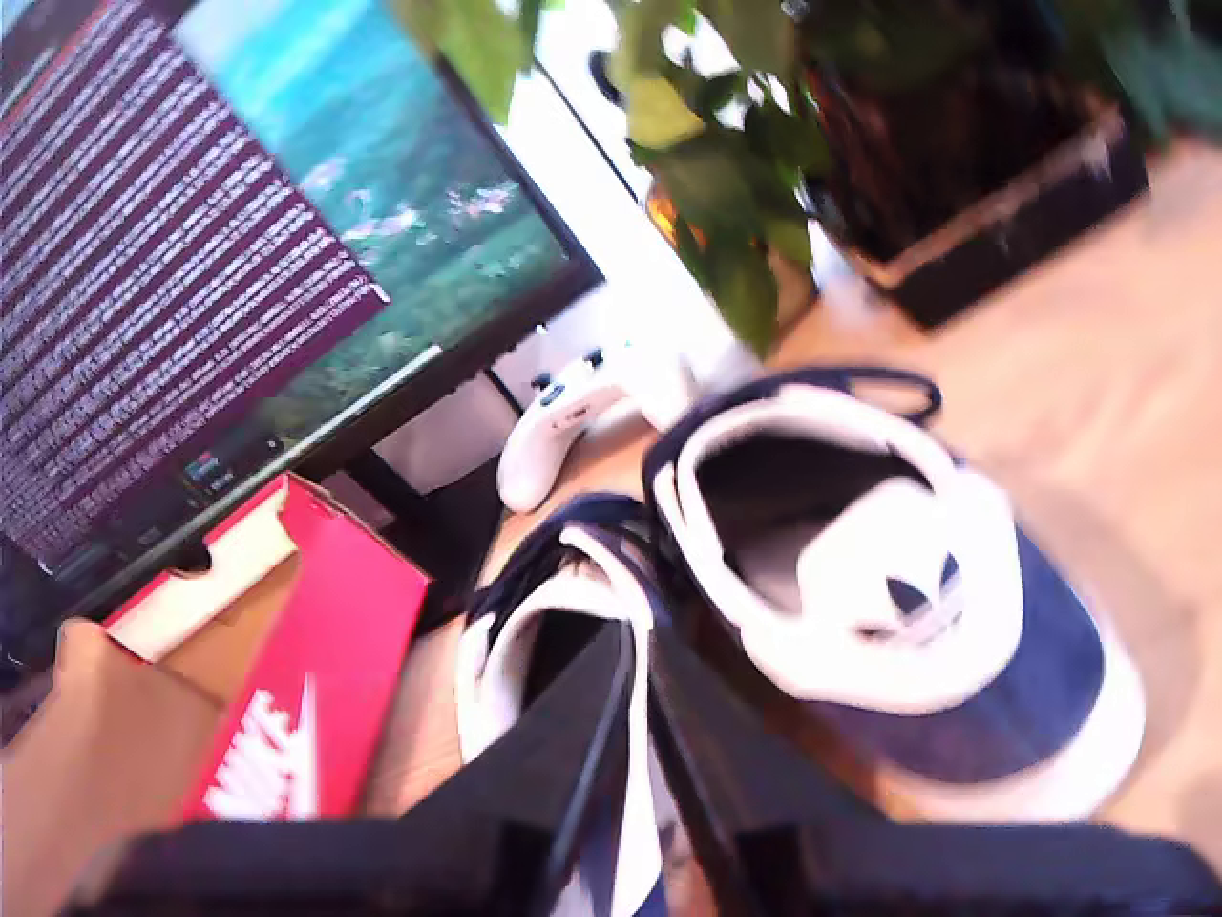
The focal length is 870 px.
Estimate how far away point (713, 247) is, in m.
0.49
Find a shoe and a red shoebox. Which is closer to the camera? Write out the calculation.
Shoe: pixel (871, 572), depth: about 19.3 cm
Red shoebox: pixel (163, 692), depth: about 59.8 cm
Depths: 19.3 < 59.8
Closer to the camera: shoe
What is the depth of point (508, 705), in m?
0.29
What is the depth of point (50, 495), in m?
0.58
